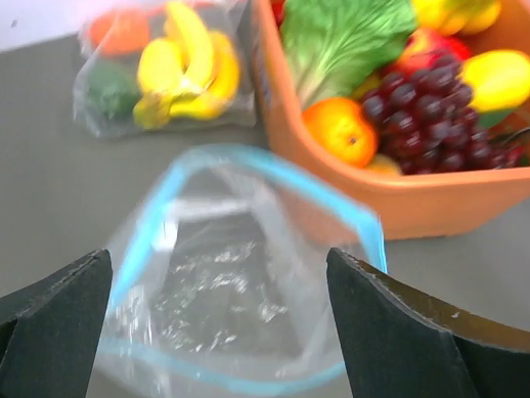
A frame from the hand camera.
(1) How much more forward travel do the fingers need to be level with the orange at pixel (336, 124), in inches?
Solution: 7.4
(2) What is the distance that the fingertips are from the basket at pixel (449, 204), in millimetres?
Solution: 276
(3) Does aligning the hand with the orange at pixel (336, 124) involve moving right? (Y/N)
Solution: Y
